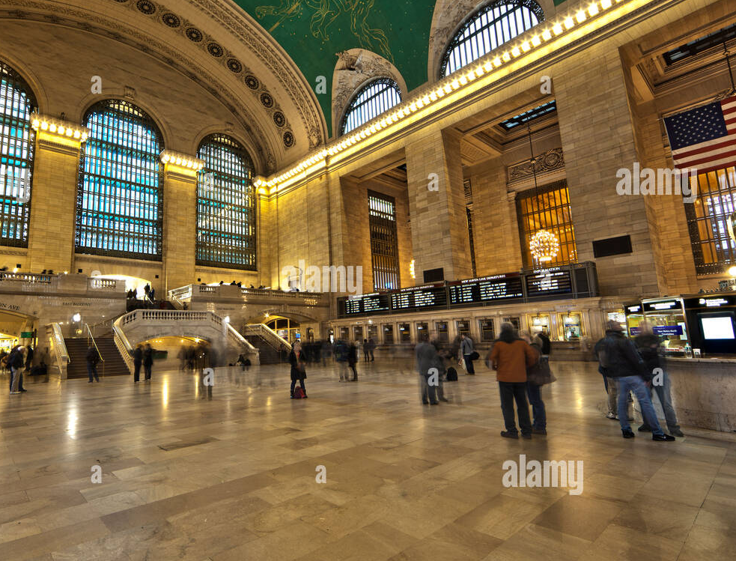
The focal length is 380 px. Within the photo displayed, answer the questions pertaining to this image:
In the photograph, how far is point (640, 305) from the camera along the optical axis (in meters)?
7.39

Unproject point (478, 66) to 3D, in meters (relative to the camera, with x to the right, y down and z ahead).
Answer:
(5.55, -11.11, 22.36)

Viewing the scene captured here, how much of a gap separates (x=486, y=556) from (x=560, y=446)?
282 cm

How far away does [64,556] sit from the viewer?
1.88m

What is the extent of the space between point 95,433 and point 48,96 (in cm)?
2911

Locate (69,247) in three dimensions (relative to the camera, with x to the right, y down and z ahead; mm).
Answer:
(-19196, -2051, 22587)

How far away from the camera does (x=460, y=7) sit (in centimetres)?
2442

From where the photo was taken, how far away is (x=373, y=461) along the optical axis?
3849 mm

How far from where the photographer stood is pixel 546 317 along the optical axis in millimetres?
17902

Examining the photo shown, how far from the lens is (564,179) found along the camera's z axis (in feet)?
86.9

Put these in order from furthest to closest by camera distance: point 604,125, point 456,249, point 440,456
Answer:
point 456,249 → point 604,125 → point 440,456

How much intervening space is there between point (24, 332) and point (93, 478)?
19653mm

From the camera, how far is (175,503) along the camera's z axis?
2.67 m

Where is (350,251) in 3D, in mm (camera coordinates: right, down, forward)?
(-1574, -1976, 28881)

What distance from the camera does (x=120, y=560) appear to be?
6.11 ft

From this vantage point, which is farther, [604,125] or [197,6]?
[197,6]

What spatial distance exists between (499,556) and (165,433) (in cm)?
463

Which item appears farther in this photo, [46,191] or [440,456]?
[46,191]

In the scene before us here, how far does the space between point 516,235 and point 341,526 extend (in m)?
27.3

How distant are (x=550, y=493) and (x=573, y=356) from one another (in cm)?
1526

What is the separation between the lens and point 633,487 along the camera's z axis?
3.28 m

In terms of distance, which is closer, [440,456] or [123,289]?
[440,456]

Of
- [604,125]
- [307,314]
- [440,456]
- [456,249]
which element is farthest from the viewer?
[307,314]
